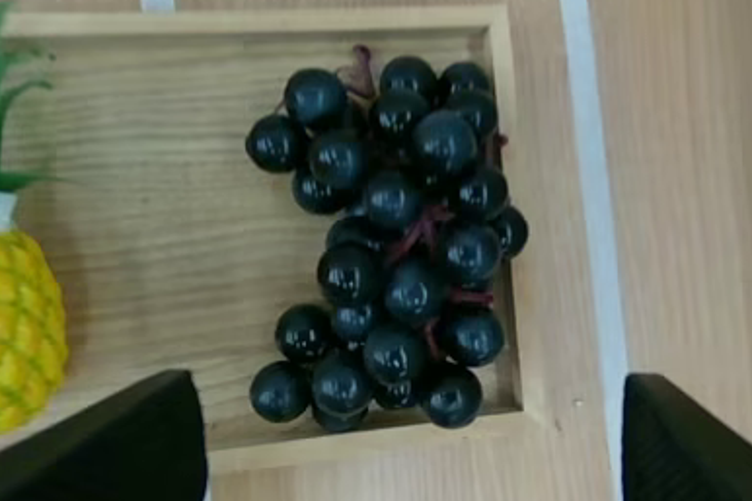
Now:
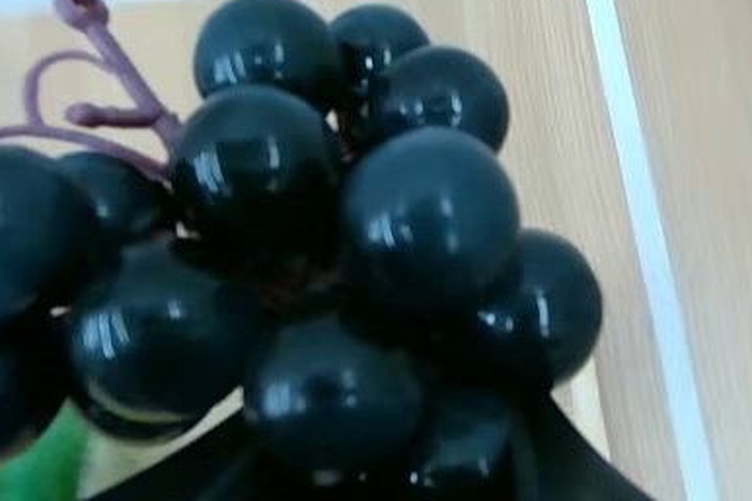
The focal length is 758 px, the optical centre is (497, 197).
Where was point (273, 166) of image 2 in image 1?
moved
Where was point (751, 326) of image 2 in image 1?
[655, 76]
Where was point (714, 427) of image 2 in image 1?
[614, 163]
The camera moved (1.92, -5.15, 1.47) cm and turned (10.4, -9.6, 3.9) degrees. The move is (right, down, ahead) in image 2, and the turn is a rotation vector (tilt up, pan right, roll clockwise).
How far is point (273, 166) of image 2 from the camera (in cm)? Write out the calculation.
In image 1: it moved, so can't triangulate
Estimated depth: about 9.5 cm
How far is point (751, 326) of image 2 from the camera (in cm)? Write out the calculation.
In image 1: (655, 76)
Lens distortion: small
With the camera's turn undone = (655, 76) rotated by (-10.4, 9.6, -3.9) degrees = (786, 197)
Shift in y = 197 - 326 = -129 px
Pixels from centre = 197 - 197 = 0 px
Depth = (focal length * move down - pixels from centre * move ahead) / shift = (758 * (-5.15) - 0 * 1.47) / (-129) = (-3903.7 - 0) / (-129) = -3903.7 / (-129) = 30.3 cm
